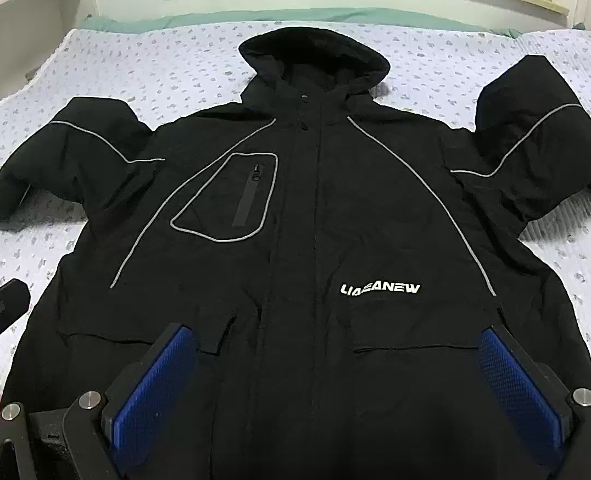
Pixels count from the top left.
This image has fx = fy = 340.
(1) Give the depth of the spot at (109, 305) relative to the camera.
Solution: 24.0 cm
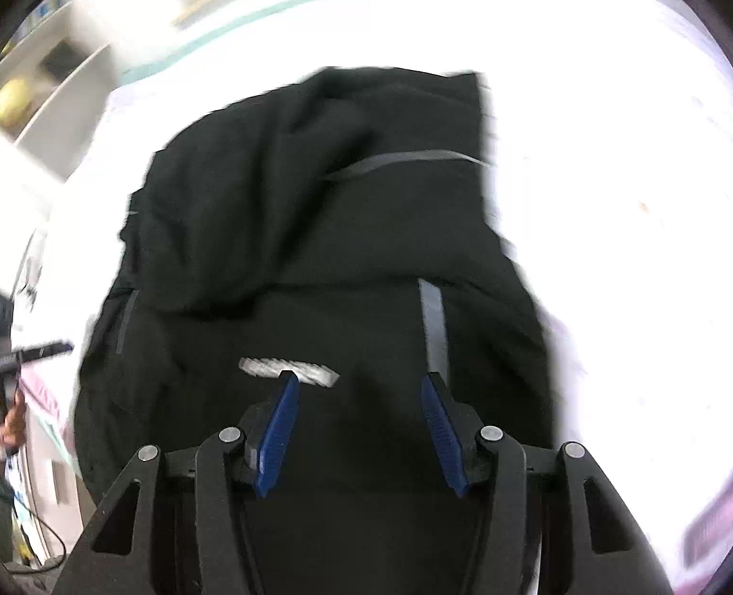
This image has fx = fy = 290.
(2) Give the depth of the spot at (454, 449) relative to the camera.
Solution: 7.2 cm
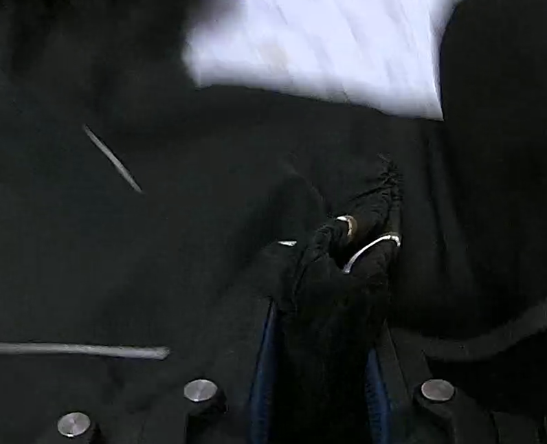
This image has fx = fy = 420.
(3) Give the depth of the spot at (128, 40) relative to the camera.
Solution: 27.0 cm
